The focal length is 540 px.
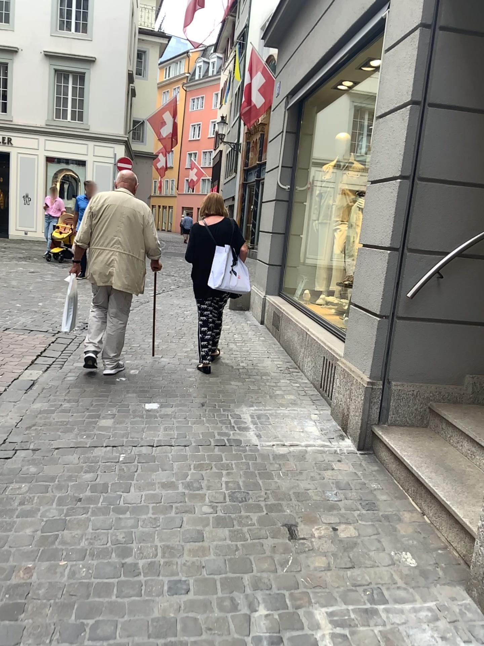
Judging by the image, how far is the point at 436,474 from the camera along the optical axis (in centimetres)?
262

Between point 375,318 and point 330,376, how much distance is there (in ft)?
2.81

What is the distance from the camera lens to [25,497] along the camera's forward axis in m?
2.54

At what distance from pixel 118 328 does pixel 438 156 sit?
2.77 m

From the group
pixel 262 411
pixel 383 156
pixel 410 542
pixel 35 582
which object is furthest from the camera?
pixel 262 411

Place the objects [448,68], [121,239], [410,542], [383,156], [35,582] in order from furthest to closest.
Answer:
[121,239], [383,156], [448,68], [410,542], [35,582]

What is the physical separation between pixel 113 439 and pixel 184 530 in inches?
39.9

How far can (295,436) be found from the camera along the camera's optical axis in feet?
11.3

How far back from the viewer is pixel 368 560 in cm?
224

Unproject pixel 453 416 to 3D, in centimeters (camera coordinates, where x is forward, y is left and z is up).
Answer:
(302, -120, -56)

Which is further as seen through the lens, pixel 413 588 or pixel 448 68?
pixel 448 68

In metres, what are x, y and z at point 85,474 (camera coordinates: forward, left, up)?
(2.78, 0.80, -0.82)

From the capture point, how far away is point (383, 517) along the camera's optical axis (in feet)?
8.43

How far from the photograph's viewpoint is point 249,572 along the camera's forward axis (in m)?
2.12

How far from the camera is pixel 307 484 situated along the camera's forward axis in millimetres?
2834

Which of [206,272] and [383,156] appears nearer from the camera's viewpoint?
[383,156]

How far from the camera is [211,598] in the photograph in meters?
1.97

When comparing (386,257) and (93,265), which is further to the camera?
(93,265)

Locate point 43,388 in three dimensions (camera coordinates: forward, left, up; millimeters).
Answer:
(3996, 1475, -541)

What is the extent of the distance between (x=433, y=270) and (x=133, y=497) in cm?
206

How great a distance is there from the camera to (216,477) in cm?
285

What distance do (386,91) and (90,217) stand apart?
7.64ft

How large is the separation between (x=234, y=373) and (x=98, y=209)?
5.80ft
